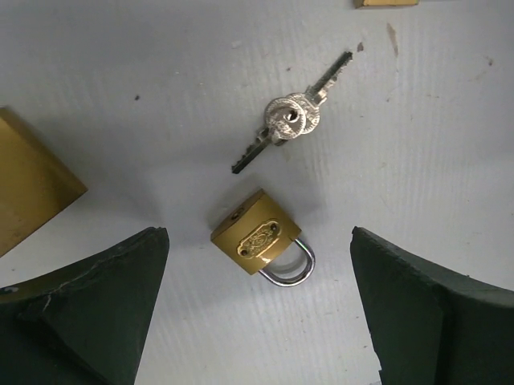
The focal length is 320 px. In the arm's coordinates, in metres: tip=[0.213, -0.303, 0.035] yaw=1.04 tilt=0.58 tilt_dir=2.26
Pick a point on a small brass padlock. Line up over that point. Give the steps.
Small brass padlock: at (258, 232)
Where the gripper would land: (254, 227)
Offset right in the image ≈ 0.002 m
Offset up in the image ≈ -0.003 m
Image right, in the arm's axes = (cos(yaw), sin(yaw)) = (cos(1.04), sin(1.04)) = (0.506, 0.862)
Image up, in the arm's axes = (-sin(yaw), cos(yaw)) = (-0.862, 0.506)
Move = offset right × image right + offset up × image up = 0.002 × (0.506, 0.862) + (-0.003) × (-0.862, 0.506) = (0.004, 0.000) m
Target = tip + move = (0.213, -0.303) + (0.004, 0.000) = (0.217, -0.303) m
Length of the move = √(0.004² + 0.000²) = 0.004 m
Lined up before the move (within 0.02 m)? 0.004 < 0.02, so yes
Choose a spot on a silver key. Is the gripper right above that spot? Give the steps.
Silver key: at (291, 116)
Where the gripper would land: (254, 227)
Offset right in the image ≈ 0.019 m
Offset up in the image ≈ 0.052 m
Image right, in the arm's axes = (cos(yaw), sin(yaw)) = (cos(1.04), sin(1.04)) = (0.506, 0.862)
Image up, in the arm's axes = (-sin(yaw), cos(yaw)) = (-0.862, 0.506)
Move = offset right × image right + offset up × image up = 0.019 × (0.506, 0.862) + 0.052 × (-0.862, 0.506) = (-0.035, 0.043) m
Target = tip + move = (0.213, -0.303) + (-0.035, 0.043) = (0.178, -0.260) m
Length of the move = √((-0.035)² + 0.043²) = 0.055 m
Lined up (within 0.02 m)? 0.055 ≥ 0.02, so no
